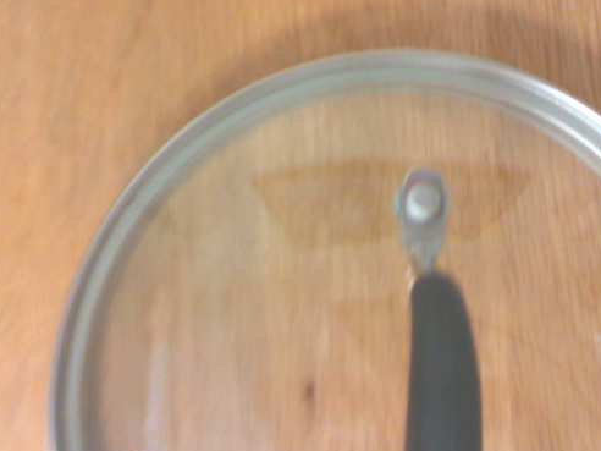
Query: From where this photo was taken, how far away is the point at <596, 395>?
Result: 0.193 meters
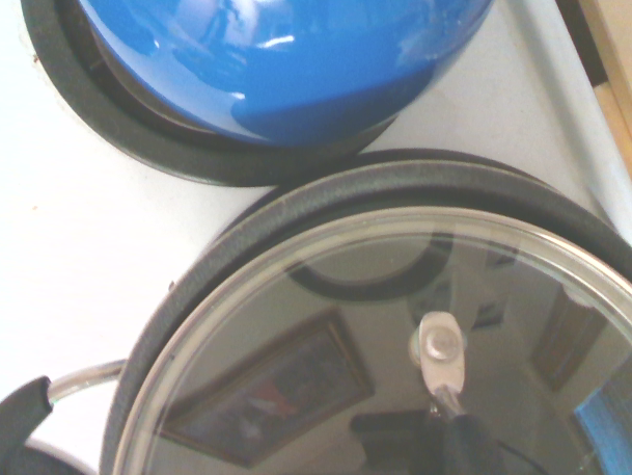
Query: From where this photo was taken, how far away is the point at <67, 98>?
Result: 0.269 meters
